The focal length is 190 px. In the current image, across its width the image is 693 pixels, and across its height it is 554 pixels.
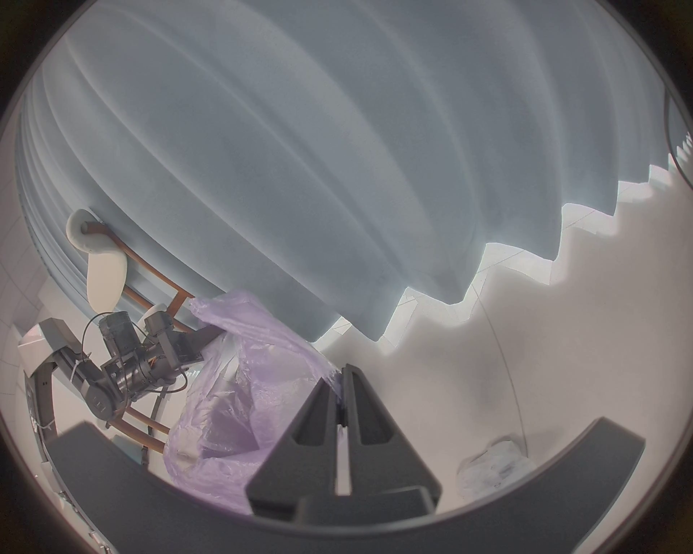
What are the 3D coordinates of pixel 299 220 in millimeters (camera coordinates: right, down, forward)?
(-66, -81, 257)

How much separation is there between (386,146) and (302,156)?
12.6 centimetres

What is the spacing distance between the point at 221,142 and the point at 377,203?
222 mm

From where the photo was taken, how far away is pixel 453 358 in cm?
28.6

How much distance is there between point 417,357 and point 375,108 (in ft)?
1.274

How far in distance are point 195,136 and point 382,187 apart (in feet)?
0.804

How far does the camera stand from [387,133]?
0.530 feet

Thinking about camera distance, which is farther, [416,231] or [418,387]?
[418,387]

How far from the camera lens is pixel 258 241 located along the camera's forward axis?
0.230 meters

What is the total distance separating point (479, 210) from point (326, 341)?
0.483 meters

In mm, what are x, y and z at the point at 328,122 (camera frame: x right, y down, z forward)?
(-17, -163, 161)

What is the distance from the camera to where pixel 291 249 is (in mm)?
256

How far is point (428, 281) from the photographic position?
1.017 feet

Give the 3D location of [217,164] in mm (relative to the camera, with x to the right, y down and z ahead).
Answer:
(-158, -140, 181)

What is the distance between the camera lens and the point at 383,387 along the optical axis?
1.093 feet

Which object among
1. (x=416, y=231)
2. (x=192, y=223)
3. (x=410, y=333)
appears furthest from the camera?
(x=410, y=333)

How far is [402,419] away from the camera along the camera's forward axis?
0.271 metres

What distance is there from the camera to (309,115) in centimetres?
16.5

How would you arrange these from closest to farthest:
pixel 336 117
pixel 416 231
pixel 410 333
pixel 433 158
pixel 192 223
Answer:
pixel 336 117
pixel 433 158
pixel 416 231
pixel 192 223
pixel 410 333

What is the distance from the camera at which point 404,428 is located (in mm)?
258

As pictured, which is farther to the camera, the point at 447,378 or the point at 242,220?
the point at 447,378

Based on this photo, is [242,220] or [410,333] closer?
[242,220]

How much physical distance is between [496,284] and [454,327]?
123mm
